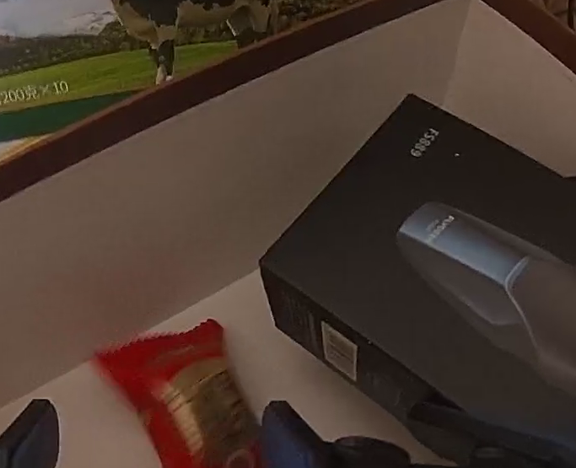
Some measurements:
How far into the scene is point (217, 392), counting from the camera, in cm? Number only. 20.3
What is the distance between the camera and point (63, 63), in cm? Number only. 26.3
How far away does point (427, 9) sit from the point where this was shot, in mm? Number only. 199
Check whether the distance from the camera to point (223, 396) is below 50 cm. yes
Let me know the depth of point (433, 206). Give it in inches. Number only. 6.8
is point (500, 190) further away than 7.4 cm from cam yes
